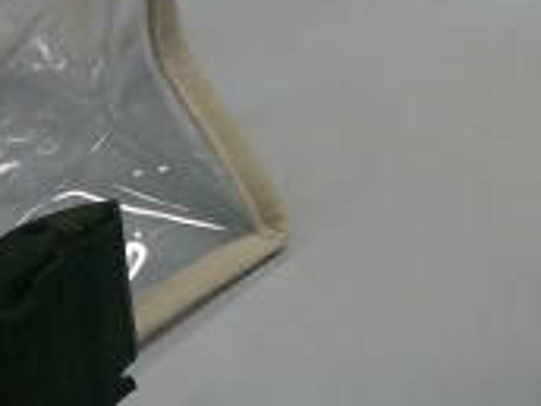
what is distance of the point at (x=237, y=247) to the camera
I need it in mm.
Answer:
207 millimetres
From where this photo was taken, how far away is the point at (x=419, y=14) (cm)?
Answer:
36.6 centimetres
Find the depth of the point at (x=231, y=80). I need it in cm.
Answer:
31.1 centimetres
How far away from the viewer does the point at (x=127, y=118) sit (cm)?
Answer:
28.5 centimetres
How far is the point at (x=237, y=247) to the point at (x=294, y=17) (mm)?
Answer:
196 millimetres
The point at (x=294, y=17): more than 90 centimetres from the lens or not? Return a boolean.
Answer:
false
